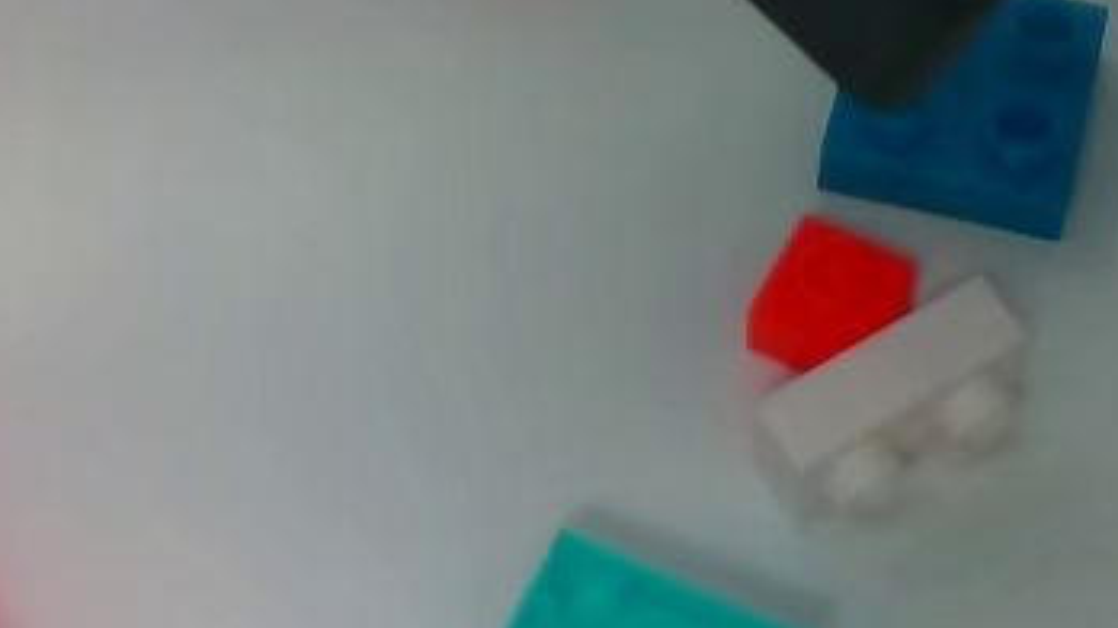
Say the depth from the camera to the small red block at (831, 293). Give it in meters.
0.227 meters.
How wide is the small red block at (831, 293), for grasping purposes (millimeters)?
15 millimeters.
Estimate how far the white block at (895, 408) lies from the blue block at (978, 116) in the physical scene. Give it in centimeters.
4.4 centimeters.
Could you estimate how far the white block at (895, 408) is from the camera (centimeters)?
21.6 centimeters.
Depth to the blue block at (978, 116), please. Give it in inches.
9.5 inches.
